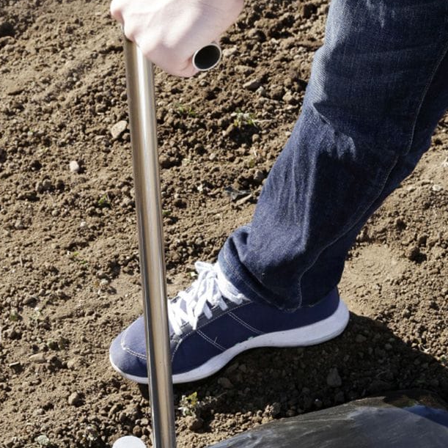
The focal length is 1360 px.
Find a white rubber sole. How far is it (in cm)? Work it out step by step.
Location: (263, 340)
Opposite edges: (122, 375), (349, 316)
Size in pixels = sqrt((349 - 122)^2 + (375 - 316)^2) = 235 px
Actual size ≈ 28.0 cm
Depth = focal length * actual size / size in pixels = 1360 * 28.0 / 235 = 162.0 cm
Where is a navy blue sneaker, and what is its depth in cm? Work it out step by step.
Location: (224, 328)
Opposite edges: (109, 350), (347, 310)
Size in pixels = sqrt((347 - 109)^2 + (350 - 310)^2) = 241 px
Actual size ≈ 28.6 cm
Depth = focal length * actual size / size in pixels = 1360 * 28.6 / 241 = 161.4 cm
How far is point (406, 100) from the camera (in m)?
1.355
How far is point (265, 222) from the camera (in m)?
1.498
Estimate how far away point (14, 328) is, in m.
1.691
